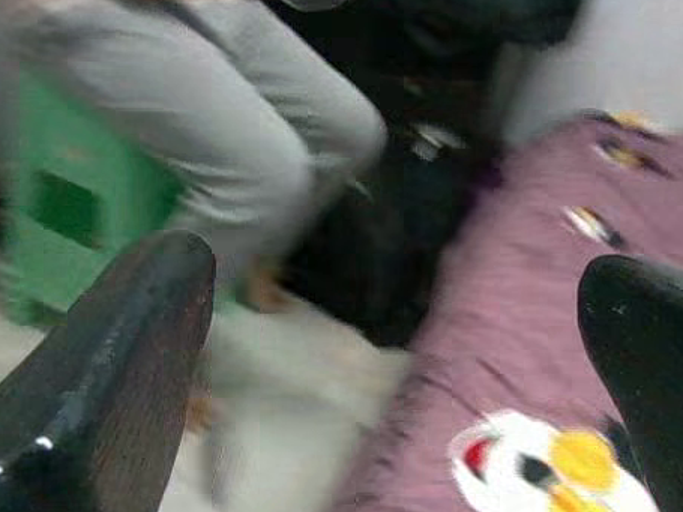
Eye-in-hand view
The point at (197, 105) is at a depth of 783 mm.
Between the point at (87, 26) and the point at (365, 137), the more distant from the lens is the point at (365, 137).
The point at (87, 26) and the point at (221, 204) are 288 mm apart.
Between the point at (601, 227) and the point at (173, 359), the lens is nearest to the point at (173, 359).
Judging by eye, the point at (656, 328) is 80 mm from the camera.
The range from the camera to the point at (221, 204) is 793 mm.
